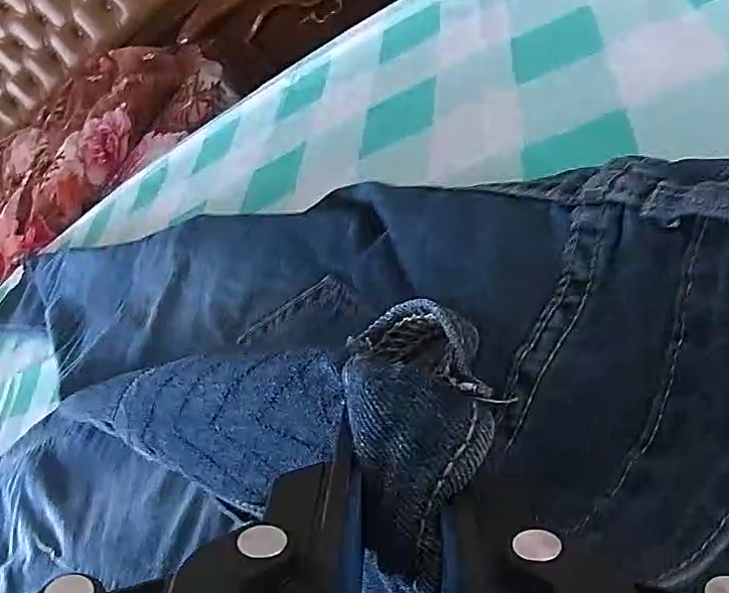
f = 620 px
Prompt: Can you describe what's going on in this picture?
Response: A black two-fingered gripper is pinching a bunched-up fold of blue denim clothing that is spread out on a checked surface.

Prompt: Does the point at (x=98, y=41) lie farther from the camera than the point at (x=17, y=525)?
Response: Yes.

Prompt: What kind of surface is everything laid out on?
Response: It's a surface with a green and white checked pattern.

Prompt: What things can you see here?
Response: I can see blue denim clothing, a black gripper, a green and white checked surface, reddish floral fabric and a beige textured surface in the corner.

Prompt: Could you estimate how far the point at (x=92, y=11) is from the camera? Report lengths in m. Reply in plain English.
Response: Around 1.465 metres.

